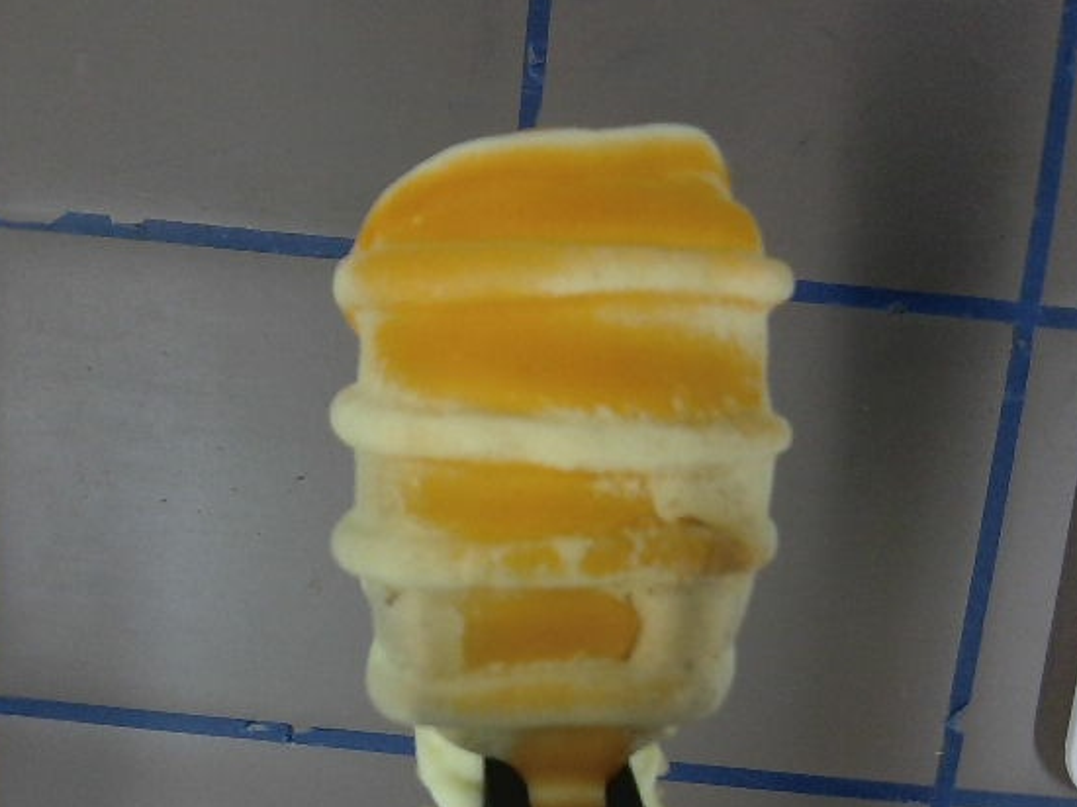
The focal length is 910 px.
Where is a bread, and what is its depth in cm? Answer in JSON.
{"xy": [559, 473], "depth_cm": 13.9}
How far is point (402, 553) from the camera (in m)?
0.14
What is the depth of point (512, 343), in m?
0.14
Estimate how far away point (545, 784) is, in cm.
14.0
